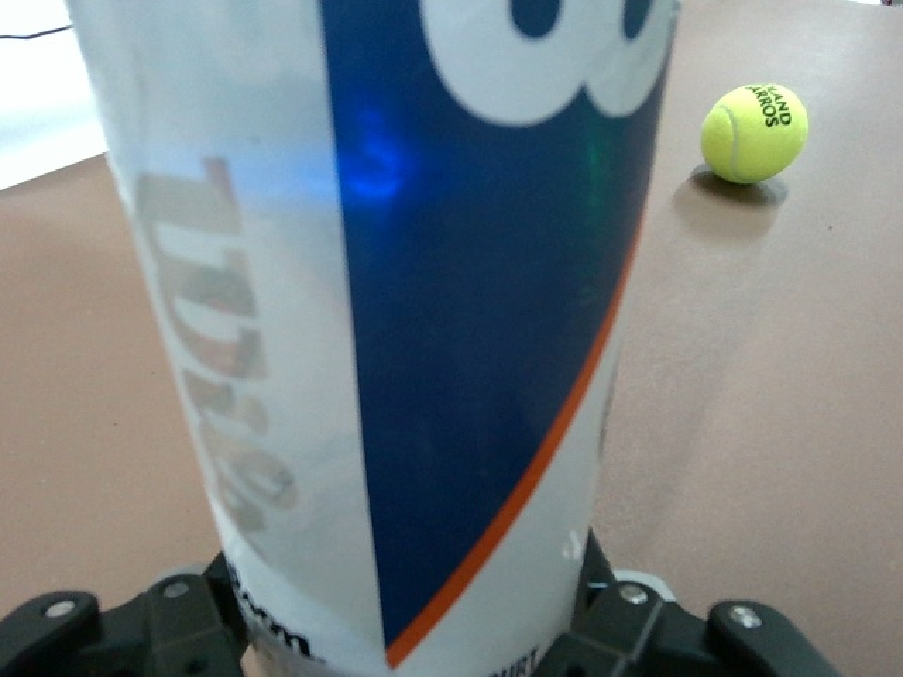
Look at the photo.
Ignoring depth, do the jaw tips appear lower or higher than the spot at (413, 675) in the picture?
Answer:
Higher
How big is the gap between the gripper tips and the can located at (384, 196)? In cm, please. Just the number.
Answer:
13.3
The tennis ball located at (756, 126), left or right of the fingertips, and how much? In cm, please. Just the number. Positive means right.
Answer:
+21.1
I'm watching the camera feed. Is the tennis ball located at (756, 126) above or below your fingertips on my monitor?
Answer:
Above
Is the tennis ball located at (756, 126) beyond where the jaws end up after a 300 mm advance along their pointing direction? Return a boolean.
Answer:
False
